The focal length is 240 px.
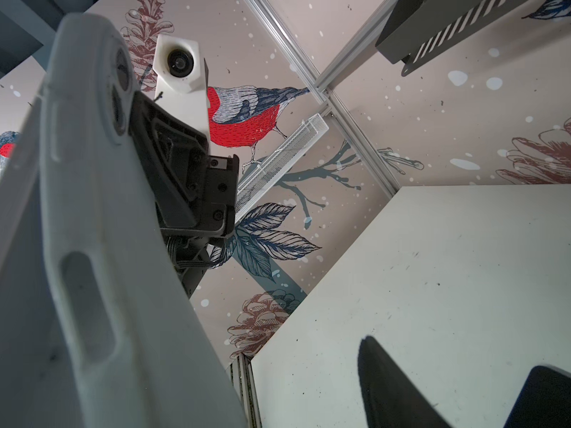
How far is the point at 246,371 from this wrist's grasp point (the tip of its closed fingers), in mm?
727

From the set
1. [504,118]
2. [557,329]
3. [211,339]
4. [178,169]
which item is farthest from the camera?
[211,339]

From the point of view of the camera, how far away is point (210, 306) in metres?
0.748

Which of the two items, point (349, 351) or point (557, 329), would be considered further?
point (349, 351)

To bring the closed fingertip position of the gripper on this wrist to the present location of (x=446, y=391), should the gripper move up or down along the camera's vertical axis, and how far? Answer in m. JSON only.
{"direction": "down", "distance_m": 0.181}

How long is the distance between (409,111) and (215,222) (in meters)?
0.605

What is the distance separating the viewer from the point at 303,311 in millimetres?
702

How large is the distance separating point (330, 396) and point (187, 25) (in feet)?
3.006

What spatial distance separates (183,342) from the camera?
0.223 feet

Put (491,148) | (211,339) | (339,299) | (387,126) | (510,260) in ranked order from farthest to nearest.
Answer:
(211,339), (387,126), (339,299), (491,148), (510,260)

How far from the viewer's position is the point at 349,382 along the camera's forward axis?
0.449 m

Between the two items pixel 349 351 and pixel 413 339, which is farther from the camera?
pixel 349 351

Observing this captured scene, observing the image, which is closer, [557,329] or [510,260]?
[557,329]

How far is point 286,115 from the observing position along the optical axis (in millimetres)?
755

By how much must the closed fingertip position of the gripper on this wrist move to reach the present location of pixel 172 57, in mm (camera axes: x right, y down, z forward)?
(-86, -163, 89)

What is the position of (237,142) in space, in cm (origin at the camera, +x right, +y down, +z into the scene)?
(-14.7, -20.3, 72.8)

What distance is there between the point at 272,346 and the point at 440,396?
446 mm

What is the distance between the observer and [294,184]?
30.89 inches

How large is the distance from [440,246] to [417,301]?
0.428 ft

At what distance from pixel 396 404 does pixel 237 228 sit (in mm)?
710

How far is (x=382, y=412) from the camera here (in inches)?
2.87

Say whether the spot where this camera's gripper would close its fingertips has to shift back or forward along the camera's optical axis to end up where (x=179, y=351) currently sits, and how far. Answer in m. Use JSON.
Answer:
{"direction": "back", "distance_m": 0.031}

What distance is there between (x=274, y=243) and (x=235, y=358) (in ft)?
1.197

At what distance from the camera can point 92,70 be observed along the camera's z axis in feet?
0.238

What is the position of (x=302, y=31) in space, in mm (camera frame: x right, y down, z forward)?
(47, -478, 665)

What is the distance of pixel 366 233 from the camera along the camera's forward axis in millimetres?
752

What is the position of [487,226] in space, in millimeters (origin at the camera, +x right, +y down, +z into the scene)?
(394, 23, 472)
